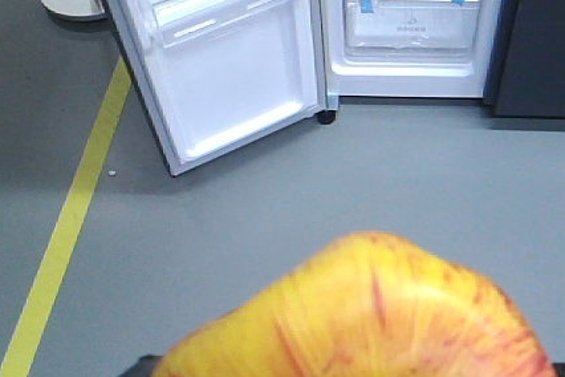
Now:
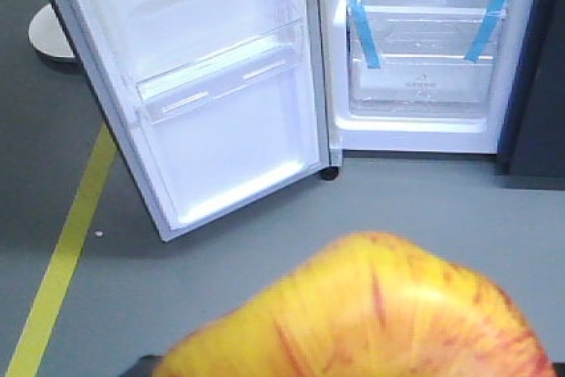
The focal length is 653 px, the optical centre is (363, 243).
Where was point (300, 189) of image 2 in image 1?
[300, 130]
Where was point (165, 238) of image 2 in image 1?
[174, 172]
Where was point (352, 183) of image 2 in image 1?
[348, 127]
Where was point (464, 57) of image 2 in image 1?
[452, 0]
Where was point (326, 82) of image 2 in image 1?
[324, 23]
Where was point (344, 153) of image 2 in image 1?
[340, 98]
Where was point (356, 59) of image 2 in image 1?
[350, 3]
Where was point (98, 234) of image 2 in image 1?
[111, 173]
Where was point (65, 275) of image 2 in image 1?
[80, 213]
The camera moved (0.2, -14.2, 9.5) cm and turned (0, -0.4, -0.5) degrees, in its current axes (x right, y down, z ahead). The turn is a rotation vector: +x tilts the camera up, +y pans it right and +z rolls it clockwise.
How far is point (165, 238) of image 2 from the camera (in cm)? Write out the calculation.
In image 1: (174, 172)
Lens distortion: small
With the camera's turn undone = (174, 172) rotated by (0, 0.4, 0.5) degrees = (180, 171)
Parallax in y = 171 − 238 = -67 px
Pixels from centre = 171 − 243 = -72 px
Depth = (focal length × move down − pixels from centre × move ahead) / parallax = (653 × (-14.2) − (-72) × 9.5) / (-67) = (-9272.6 − (-684)) / (-67) = -8588.6 / (-67) = 128.2 cm
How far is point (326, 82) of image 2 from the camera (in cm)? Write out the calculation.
In image 1: (324, 23)
Lens distortion: small
With the camera's turn undone = (324, 23) rotated by (0, 0.4, 0.5) degrees = (330, 23)
Parallax in y = 23 − 82 = -59 px
Pixels from centre = 23 − 243 = -220 px
Depth = (focal length × move down − pixels from centre × move ahead) / parallax = (653 × (-14.2) − (-220) × 9.5) / (-59) = (-9272.6 − (-2090)) / (-59) = -7182.6 / (-59) = 121.7 cm
